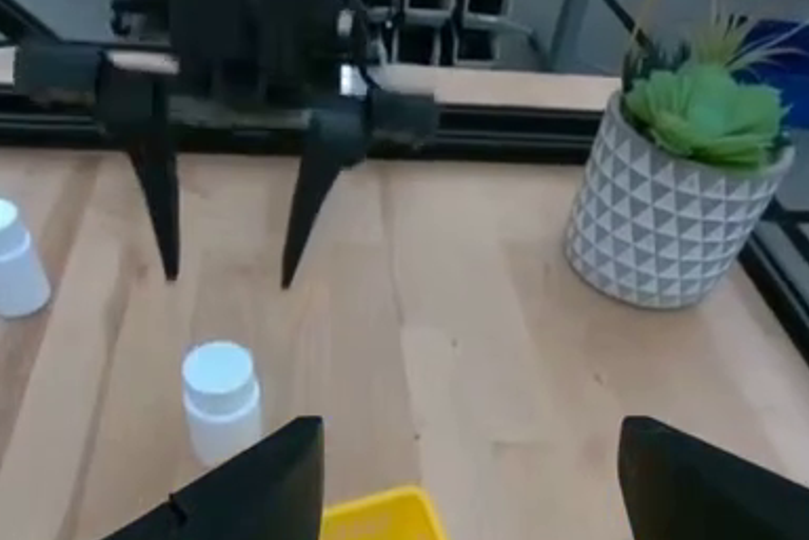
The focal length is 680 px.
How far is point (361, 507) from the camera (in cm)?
31.2
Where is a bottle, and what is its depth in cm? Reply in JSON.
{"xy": [220, 382], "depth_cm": 34.1}
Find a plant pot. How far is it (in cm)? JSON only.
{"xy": [668, 209], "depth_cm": 45.2}
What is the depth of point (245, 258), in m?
0.508
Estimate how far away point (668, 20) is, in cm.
309.2
